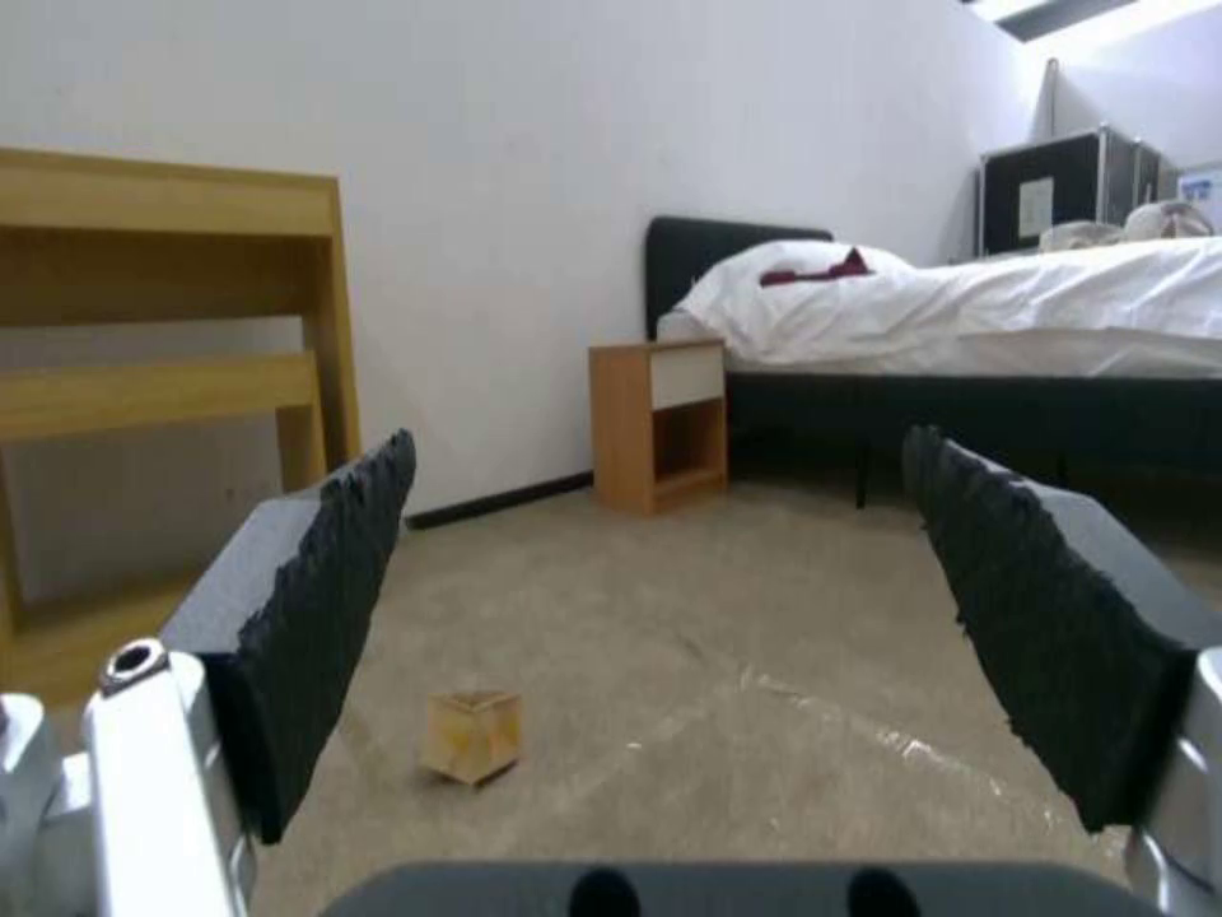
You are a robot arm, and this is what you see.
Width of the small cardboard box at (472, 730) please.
About 5.5 inches.
